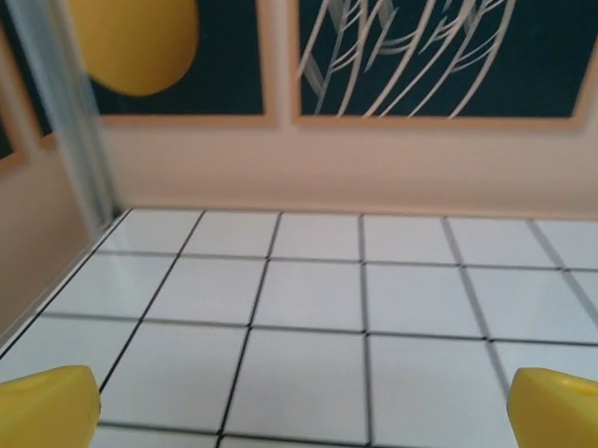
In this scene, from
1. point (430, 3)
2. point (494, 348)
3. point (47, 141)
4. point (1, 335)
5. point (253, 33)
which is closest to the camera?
point (494, 348)

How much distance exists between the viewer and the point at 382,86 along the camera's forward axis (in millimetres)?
473

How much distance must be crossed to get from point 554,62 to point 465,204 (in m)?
0.180

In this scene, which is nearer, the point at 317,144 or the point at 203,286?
the point at 203,286

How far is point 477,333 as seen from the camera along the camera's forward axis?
34.4 cm

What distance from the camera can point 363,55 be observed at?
0.459 metres

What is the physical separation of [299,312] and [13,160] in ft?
1.133

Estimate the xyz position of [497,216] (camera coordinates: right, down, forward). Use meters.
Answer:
(0.243, -0.009, 0.505)

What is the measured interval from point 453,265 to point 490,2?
0.268 metres

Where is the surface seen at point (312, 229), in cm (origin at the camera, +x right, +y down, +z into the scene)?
(1.5, 0.6, 49.1)

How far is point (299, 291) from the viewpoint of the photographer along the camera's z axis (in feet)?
1.304

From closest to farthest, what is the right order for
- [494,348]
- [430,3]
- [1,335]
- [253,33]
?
[494,348] → [1,335] → [430,3] → [253,33]

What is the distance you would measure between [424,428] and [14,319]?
1.318 feet

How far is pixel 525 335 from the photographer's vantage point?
34.0cm

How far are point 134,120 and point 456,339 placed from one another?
449 millimetres

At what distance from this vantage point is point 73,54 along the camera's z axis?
489mm

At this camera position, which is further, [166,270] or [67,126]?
[67,126]

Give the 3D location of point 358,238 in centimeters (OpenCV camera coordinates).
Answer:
(6.7, 1.7, 47.3)

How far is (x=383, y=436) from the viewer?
26.8cm

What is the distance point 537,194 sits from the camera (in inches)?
20.18

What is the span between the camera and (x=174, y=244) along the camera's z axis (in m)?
0.471

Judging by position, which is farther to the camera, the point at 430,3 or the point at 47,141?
the point at 47,141

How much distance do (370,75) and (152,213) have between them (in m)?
0.317
